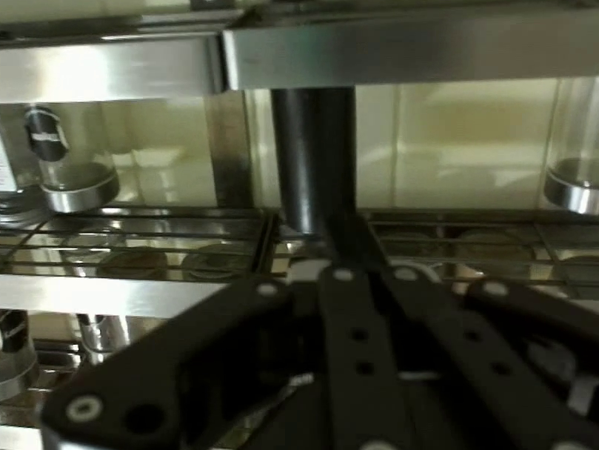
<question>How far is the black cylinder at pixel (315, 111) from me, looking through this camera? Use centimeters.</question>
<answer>23.4 cm</answer>
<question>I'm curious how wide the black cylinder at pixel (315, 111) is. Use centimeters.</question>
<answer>3.5 cm</answer>
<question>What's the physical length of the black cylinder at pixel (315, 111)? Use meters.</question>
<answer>0.067 m</answer>
